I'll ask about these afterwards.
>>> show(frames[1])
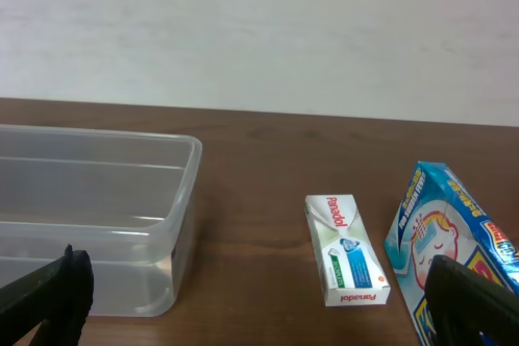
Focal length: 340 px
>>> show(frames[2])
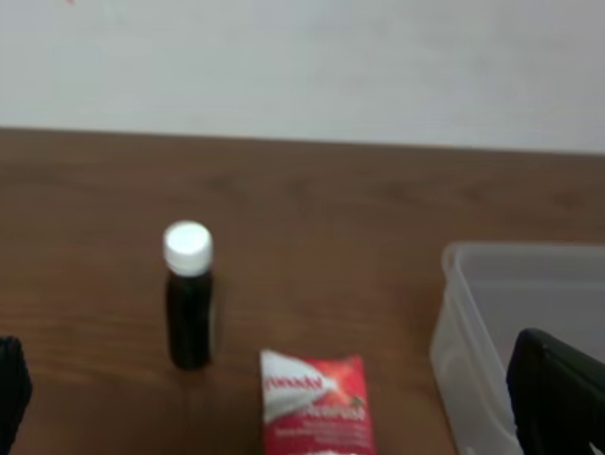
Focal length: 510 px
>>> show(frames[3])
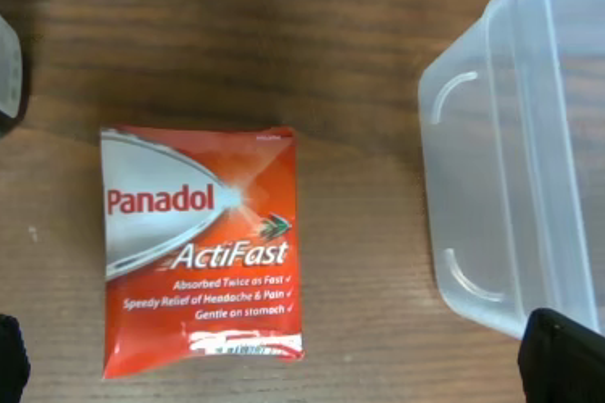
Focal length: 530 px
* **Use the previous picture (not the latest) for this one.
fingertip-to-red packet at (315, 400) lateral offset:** right 0.038 metres
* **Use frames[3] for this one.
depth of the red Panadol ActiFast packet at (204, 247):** 0.177 metres
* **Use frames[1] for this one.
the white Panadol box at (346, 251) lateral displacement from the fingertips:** right 0.076 metres
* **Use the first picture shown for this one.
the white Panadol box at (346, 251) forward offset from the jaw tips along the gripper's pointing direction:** 0.163 metres
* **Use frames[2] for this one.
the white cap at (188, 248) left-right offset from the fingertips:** left 0.042 metres
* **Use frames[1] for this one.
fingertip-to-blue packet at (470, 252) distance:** 0.191 metres
